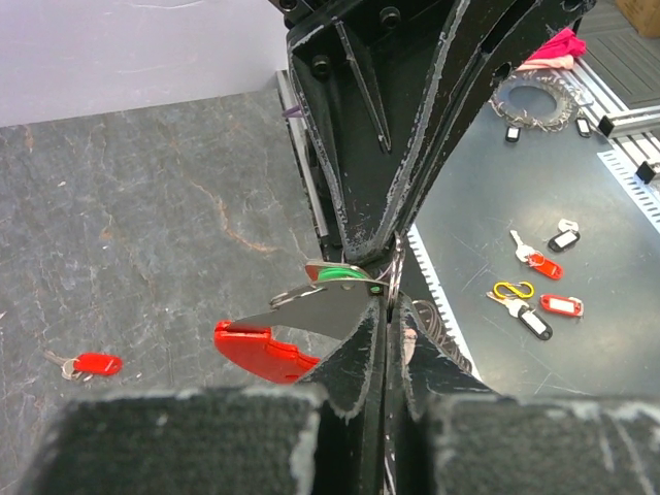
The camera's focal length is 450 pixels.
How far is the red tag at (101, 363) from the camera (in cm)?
48.0
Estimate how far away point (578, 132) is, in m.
0.751
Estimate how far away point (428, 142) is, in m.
0.139
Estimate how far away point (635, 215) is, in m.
0.651
